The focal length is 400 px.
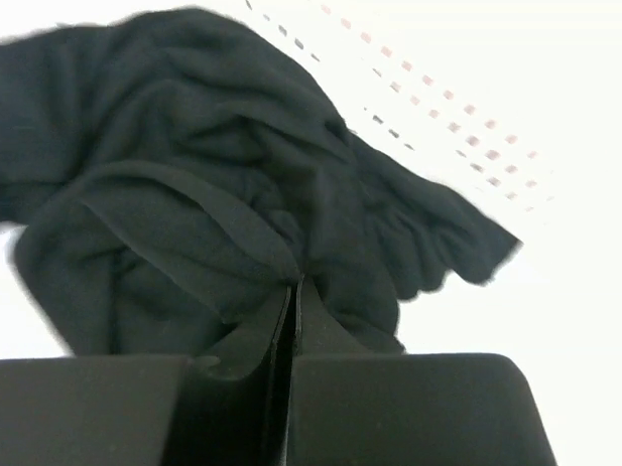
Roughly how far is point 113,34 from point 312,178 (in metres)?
0.12

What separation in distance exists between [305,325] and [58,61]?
0.567ft

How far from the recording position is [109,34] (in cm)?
18.4

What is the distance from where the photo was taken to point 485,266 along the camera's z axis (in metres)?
0.20

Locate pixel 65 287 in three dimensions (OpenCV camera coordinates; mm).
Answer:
(-106, 23, 168)

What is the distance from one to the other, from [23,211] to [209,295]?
0.12 metres

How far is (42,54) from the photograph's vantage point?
0.18m

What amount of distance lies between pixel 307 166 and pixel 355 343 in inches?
3.81

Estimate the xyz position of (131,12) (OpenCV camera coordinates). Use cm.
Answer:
(-10.2, -12.5, 22.2)

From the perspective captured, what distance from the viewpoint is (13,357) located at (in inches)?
8.72

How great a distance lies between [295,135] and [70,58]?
11.1 centimetres

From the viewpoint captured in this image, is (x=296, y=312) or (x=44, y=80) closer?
(x=296, y=312)

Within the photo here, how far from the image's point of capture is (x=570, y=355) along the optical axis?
21.7 centimetres

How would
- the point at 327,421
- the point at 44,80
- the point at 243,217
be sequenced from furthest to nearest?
1. the point at 44,80
2. the point at 243,217
3. the point at 327,421

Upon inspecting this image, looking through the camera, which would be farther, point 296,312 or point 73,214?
point 73,214

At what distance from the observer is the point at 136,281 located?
17.1 centimetres

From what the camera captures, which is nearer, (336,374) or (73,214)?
(336,374)

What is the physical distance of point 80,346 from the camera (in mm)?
164

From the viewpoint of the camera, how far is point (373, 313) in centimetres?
17.3

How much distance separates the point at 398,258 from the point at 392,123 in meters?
0.07

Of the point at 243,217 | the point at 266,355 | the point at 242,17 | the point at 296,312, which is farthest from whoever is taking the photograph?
the point at 242,17

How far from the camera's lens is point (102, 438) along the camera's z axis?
1.18 inches

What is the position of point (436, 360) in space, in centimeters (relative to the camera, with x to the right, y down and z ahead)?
(1.1, 1.1, 3.4)
